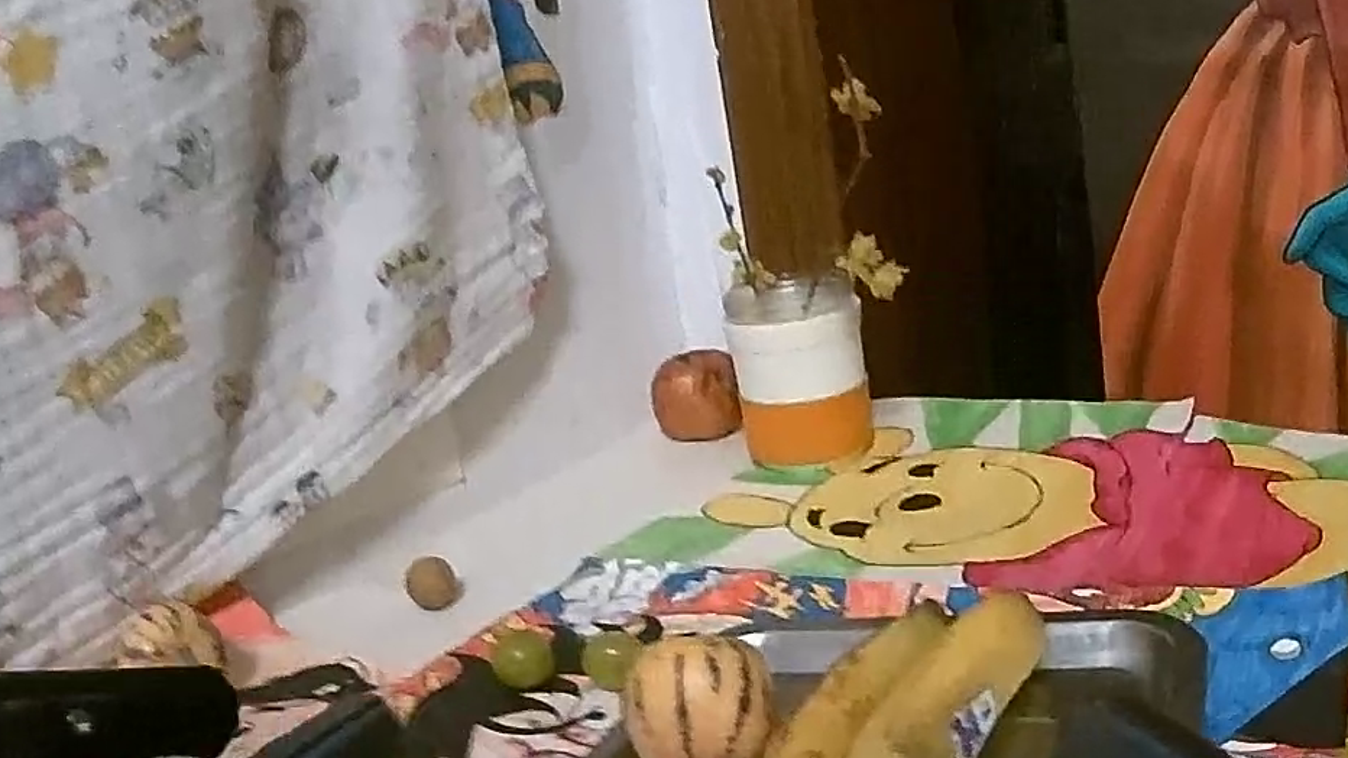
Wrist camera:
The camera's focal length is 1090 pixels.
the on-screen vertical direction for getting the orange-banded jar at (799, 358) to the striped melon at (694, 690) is down
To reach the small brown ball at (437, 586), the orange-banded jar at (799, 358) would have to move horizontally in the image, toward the left.
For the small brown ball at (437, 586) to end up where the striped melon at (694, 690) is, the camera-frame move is 0.137 meters right, 0.007 meters down and 0.188 meters back.
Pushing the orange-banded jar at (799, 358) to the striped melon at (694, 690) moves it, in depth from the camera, closer
